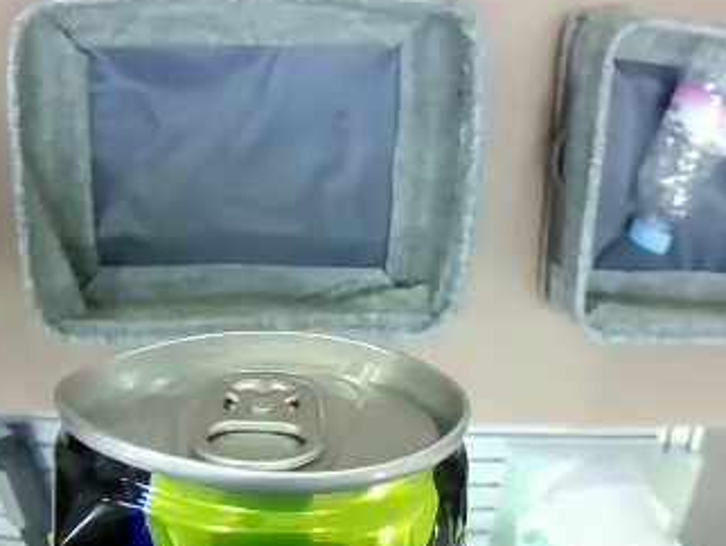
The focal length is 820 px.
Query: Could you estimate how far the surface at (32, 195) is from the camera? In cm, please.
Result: 49.2 cm.
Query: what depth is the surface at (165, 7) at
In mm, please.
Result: 512 mm.
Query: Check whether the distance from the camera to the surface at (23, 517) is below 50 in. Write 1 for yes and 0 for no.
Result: 1
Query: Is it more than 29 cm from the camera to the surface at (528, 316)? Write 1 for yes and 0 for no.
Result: 1
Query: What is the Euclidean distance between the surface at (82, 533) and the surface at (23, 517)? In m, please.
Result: 0.732 m.
